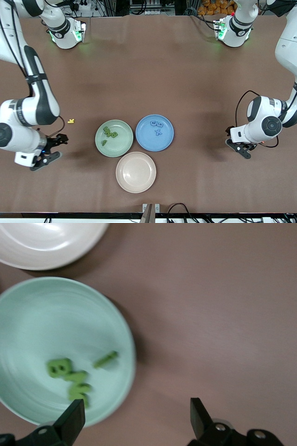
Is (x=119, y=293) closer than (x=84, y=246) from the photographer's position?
No

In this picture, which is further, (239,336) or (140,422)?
(140,422)

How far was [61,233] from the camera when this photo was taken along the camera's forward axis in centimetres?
22.5

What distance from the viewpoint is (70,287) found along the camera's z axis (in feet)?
0.729

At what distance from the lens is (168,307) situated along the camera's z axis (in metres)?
0.241

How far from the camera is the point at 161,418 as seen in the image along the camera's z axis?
265mm

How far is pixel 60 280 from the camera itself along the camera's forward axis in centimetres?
21.4

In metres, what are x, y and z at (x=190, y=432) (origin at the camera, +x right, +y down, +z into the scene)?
(0.061, 0.146, 0.267)

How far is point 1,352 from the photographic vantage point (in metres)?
0.240

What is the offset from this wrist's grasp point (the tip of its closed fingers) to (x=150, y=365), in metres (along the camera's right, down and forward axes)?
(0.013, -0.017, 0.090)

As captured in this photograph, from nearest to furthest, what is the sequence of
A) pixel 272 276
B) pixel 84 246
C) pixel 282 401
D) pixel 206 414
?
1. pixel 206 414
2. pixel 84 246
3. pixel 272 276
4. pixel 282 401

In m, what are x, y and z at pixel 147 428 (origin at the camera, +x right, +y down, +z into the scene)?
(-0.003, 0.140, 0.268)

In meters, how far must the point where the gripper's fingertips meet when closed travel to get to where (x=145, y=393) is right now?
0.099

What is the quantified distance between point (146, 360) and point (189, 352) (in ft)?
0.198

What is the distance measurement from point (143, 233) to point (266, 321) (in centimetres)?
20.1

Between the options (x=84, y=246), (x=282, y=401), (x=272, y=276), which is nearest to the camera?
(x=84, y=246)

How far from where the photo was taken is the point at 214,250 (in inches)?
9.06

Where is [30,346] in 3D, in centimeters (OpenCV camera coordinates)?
(-16.6, 1.6, 24.8)

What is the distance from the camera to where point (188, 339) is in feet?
0.810

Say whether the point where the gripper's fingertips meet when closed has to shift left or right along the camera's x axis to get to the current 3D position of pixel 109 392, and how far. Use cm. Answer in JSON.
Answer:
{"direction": "left", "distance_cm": 4.4}

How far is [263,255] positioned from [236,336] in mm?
109

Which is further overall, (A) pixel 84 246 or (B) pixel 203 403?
(B) pixel 203 403

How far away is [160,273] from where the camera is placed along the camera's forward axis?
0.772ft

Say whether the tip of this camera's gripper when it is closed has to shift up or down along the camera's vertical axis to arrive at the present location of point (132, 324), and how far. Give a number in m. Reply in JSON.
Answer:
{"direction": "up", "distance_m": 0.074}

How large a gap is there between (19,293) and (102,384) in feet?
0.515

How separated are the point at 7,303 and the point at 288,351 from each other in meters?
0.375

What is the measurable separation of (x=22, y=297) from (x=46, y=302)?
28 mm
